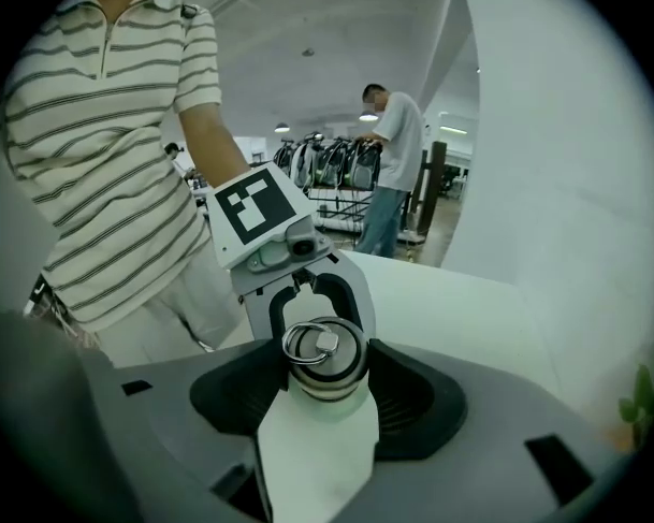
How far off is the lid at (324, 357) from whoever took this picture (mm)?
82 mm

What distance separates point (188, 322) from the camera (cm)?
28.2 cm

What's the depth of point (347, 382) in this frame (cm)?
7.6 cm

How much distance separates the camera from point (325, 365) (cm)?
8.1 cm

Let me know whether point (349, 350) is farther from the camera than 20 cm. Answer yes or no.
no

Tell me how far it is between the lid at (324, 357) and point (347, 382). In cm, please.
1.9 cm

